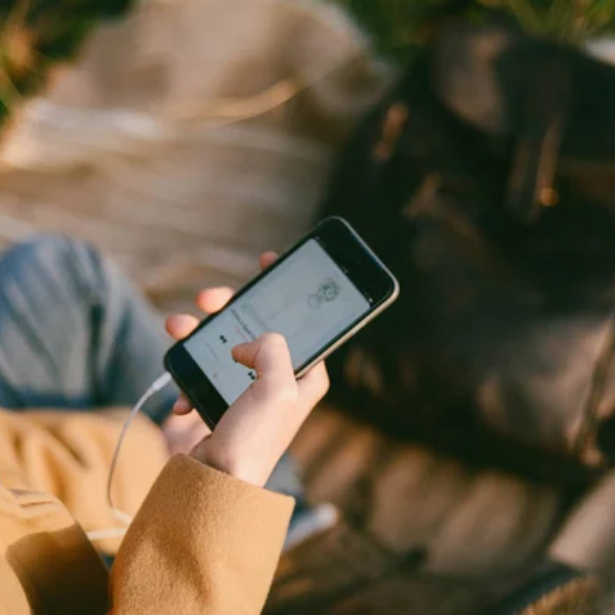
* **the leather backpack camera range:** 78.6 centimetres.
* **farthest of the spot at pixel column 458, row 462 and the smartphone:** The spot at pixel column 458, row 462.
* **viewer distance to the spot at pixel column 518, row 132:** 79.1 centimetres.
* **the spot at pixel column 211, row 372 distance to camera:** 61.8 centimetres.
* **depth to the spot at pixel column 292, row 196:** 98.6 centimetres.
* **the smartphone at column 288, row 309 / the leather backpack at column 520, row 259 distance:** 22.7 centimetres.
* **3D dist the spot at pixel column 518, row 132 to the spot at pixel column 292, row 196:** 25.7 centimetres.
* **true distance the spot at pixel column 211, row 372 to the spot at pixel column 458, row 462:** 27.5 centimetres.
